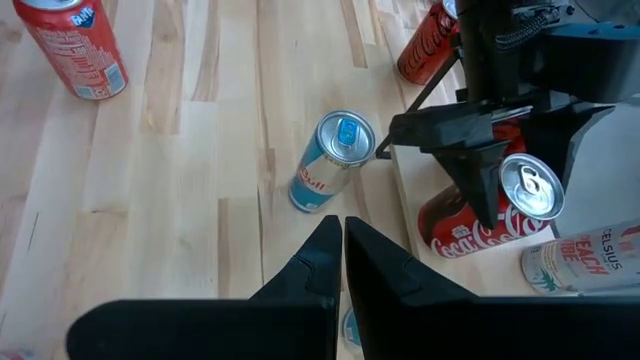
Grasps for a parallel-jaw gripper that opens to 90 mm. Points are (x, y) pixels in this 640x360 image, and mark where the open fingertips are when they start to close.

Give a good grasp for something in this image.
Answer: [[301, 131], [370, 175]]

